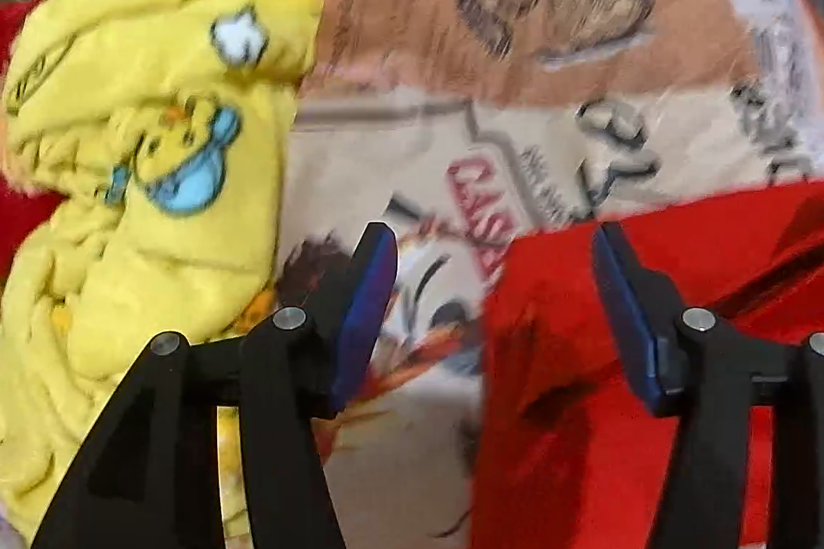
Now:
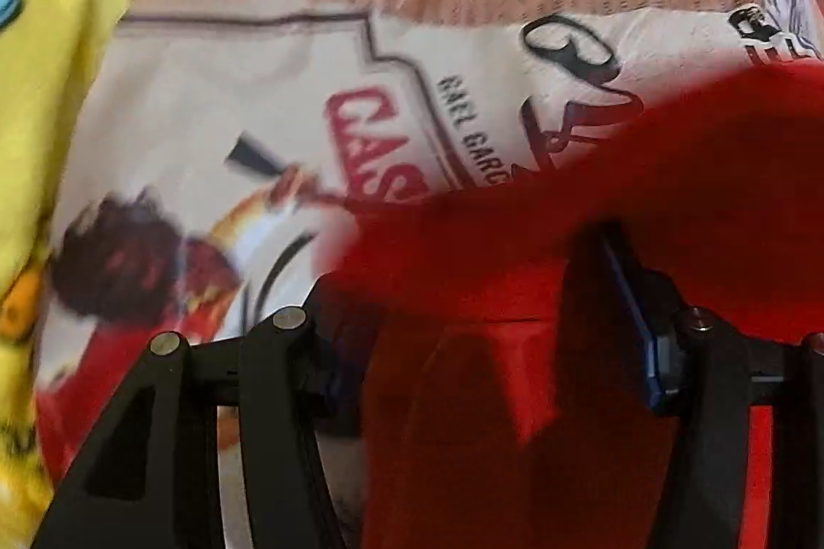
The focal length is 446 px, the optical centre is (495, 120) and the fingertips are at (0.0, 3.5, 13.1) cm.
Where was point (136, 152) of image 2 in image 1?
[321, 209]
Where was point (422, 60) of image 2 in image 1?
[510, 135]
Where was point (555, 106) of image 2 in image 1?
[600, 170]
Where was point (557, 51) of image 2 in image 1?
[602, 127]
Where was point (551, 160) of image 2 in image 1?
[596, 207]
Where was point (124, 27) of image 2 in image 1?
[300, 122]
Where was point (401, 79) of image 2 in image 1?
[496, 151]
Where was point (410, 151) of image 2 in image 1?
[505, 202]
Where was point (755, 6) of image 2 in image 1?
[753, 79]
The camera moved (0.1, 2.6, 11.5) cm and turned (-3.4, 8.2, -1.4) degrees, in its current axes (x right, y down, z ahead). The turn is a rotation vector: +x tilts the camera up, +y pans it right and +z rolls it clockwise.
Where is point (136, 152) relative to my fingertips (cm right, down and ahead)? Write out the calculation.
Same point in image 1: (321, 209)
Lens distortion: too large to triangulate
Depth by eye: about 14.7 cm
Right of the camera: about -15.6 cm
Down from the camera: about 1.4 cm
From the fingertips = (right, down, depth) - fingertips = (-15.6, 1.4, 14.7) - (0.0, 3.5, 13.1) = (-15.6, -2.1, 1.6) cm
Between the fingers? no
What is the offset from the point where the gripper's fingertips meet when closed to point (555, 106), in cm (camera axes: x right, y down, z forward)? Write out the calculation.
Same point in image 1: (600, 170)
Lens distortion: small
Without the rotation = (600, 170) rotated by (3.4, -8.2, 1.4) degrees = (533, 144)
Shift in y = 144 - 106 = 38 px
Pixels from centre = 144 - 120 = 24 px
Depth = (focal length * move down - pixels from centre * move ahead) / shift = (446 * 2.6 - 24 * 11.5) / 38 = (1159.6 - 276) / 38 = 883.6 / 38 = 23.3 cm
Right of the camera = (x - centre x) * depth / focal length = (555 - 495) * 23.3 / 446 = 3.1 cm
Down from the camera = (y - centre y) * depth / focal length = (106 - 120) * 23.3 / 446 = -0.7 cm
From the fingertips = (right, down, depth) - fingertips = (3.1, -0.7, 23.3) - (0.0, 3.5, 13.1) = (3.1, -4.2, 10.2) cm
Between the fingers? no
